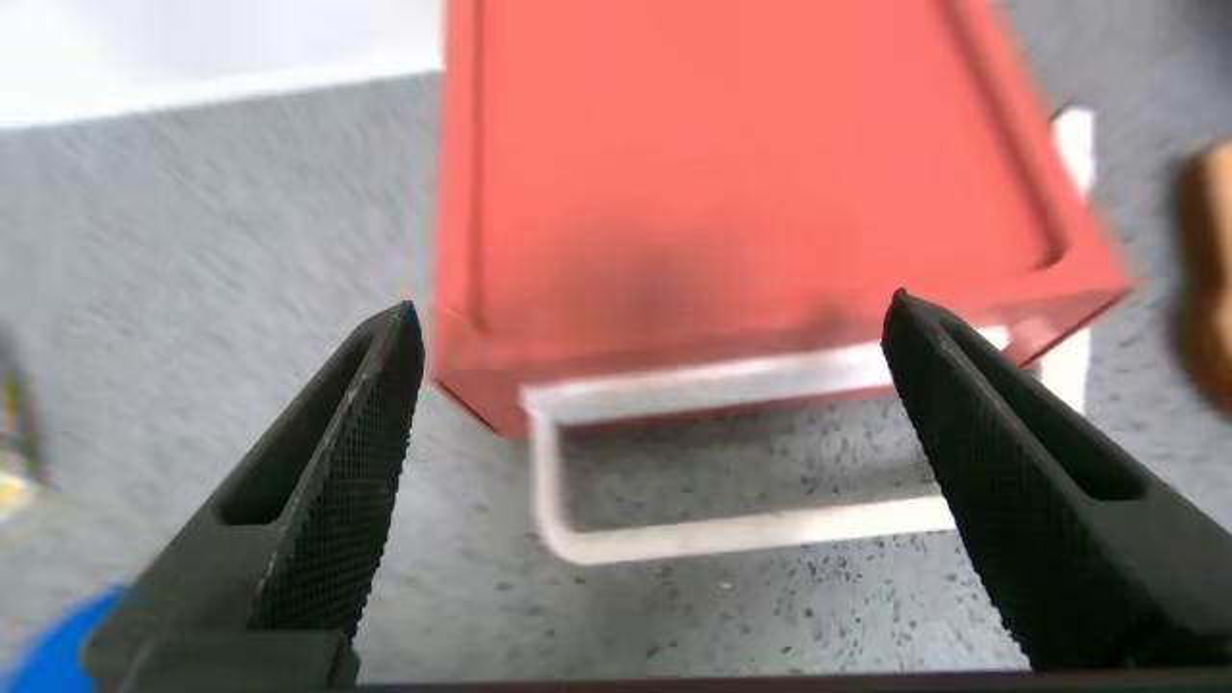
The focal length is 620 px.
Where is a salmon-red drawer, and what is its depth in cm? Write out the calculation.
Pixel: (751, 193)
Edge pixels: (437, 218), (1096, 218)
Size in pixels = 1096 - 437 = 659 px
Actual size ~ 19.9 cm
Depth = focal length * actual size / size in pixels = 620 * 19.9 / 659 = 18.7 cm
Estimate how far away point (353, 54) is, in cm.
34.2
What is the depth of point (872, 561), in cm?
21.8
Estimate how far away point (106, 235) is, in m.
0.332
